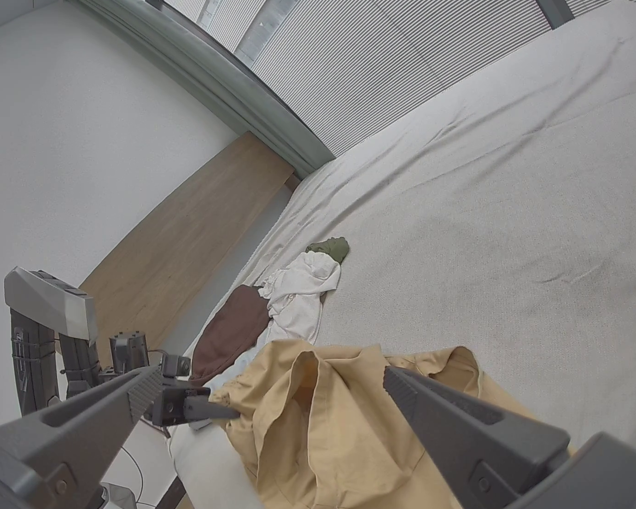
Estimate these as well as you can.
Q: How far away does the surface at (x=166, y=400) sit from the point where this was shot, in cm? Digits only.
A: 21.8
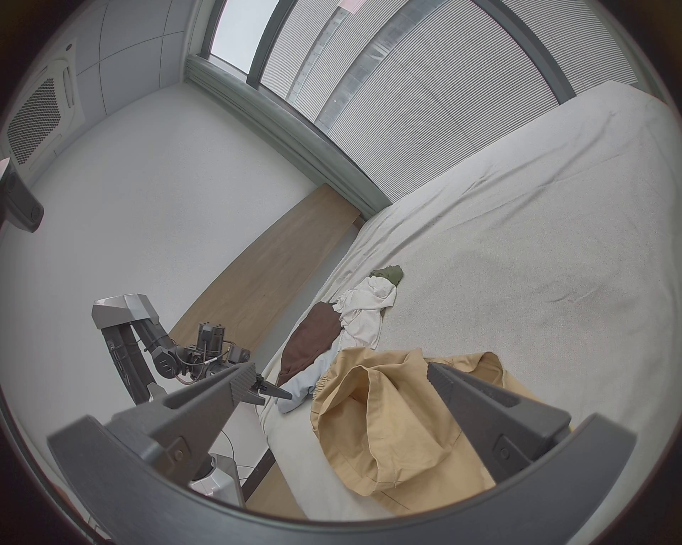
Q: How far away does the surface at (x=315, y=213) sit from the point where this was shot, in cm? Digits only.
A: 127.3
